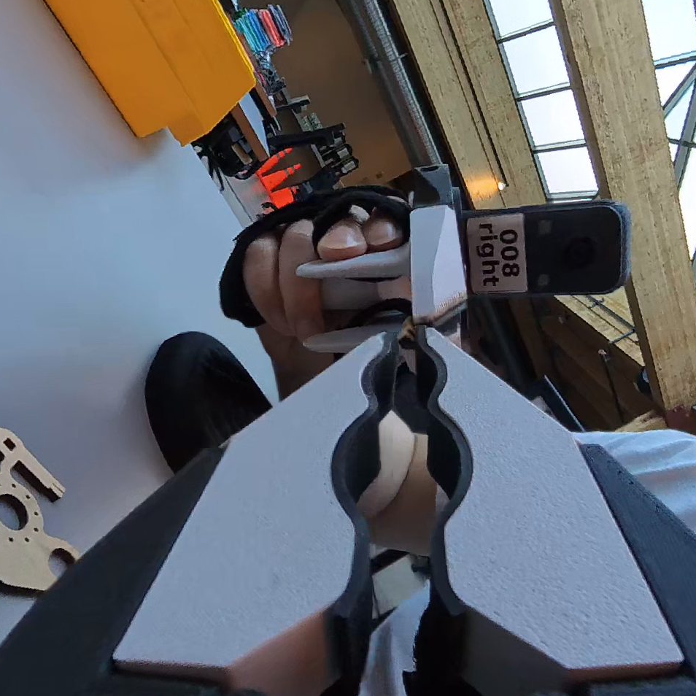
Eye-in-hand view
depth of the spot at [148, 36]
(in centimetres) 45.3 cm
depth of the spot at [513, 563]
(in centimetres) 7.2 cm
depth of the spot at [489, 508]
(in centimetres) 8.1 cm
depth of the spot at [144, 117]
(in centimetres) 48.0 cm
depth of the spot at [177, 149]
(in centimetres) 60.8 cm
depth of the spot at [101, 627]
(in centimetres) 7.0 cm
